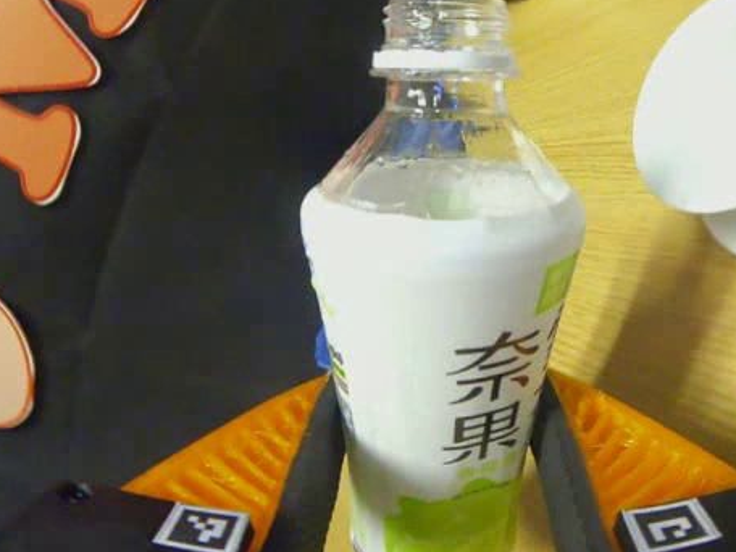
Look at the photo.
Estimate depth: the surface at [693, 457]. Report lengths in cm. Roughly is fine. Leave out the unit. 9
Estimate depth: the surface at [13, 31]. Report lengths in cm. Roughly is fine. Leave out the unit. 47
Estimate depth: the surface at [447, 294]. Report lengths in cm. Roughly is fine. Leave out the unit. 9
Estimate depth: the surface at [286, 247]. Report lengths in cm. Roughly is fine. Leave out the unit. 63
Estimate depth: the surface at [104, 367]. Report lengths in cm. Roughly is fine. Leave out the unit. 61
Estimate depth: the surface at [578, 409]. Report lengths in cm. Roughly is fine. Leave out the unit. 12
